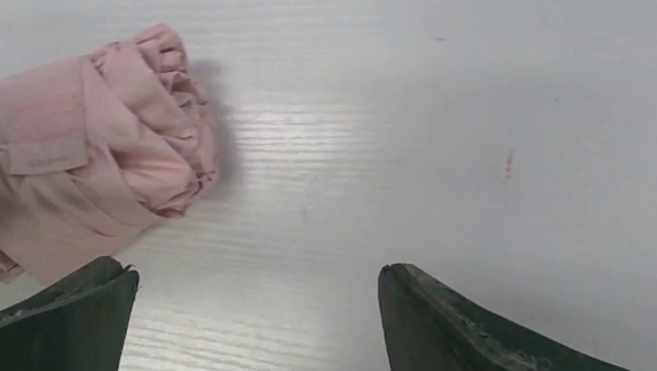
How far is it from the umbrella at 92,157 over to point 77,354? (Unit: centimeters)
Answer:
12.2cm.
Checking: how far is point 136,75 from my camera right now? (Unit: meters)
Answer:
0.217m.
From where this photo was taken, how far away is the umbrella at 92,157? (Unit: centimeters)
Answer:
20.8cm.
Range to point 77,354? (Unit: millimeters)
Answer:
101mm.
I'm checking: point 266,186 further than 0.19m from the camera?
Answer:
Yes.
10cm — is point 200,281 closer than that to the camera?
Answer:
No.
